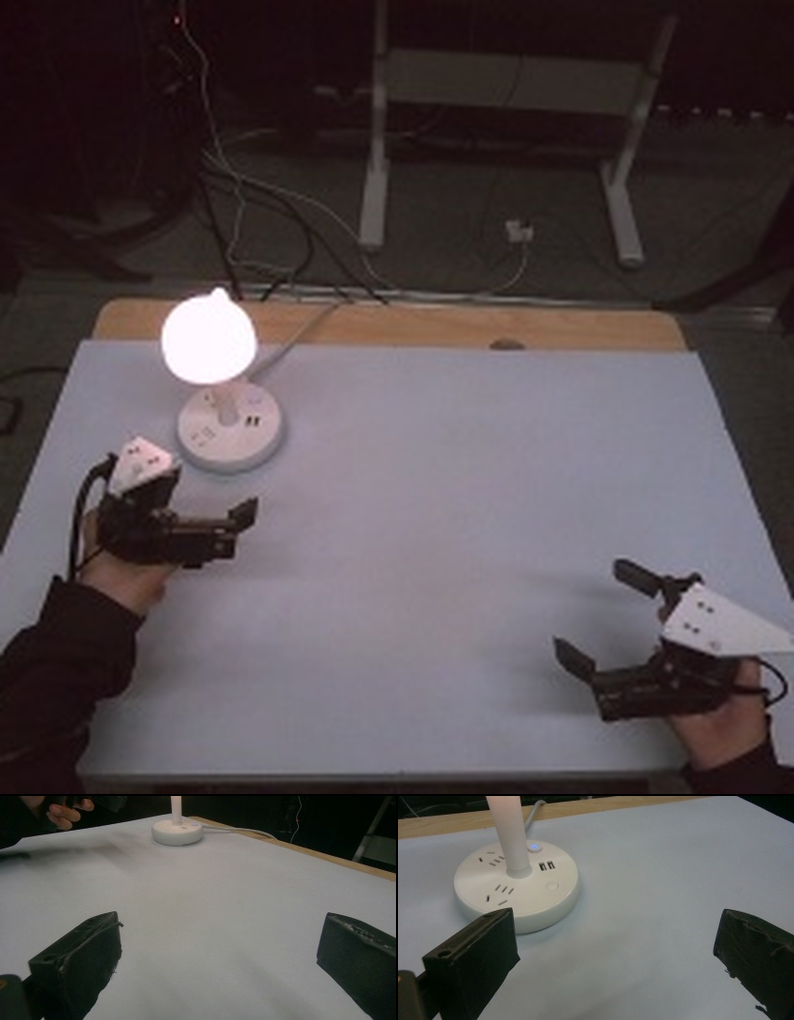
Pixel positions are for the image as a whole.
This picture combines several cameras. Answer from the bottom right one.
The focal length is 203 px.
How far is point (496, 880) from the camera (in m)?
0.184
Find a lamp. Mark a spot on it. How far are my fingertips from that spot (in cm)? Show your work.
Where the fingertips would meet: at (614, 919), depth ≈ 11.2 cm
Lamp: at (517, 882), depth ≈ 18.5 cm
Ahead = object depth - fingertip depth = 18.5 - 11.2 = 7.3 cm
Right of the fingertips ≈ -8.2 cm
Down from the fingertips ≈ -3.0 cm
Total distance = √(ahead² + right² + down²) = √(7.3² + (-8.2)² + (-3.0)²) = 11.4 cm
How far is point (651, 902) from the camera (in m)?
0.231
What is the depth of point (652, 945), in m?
0.193
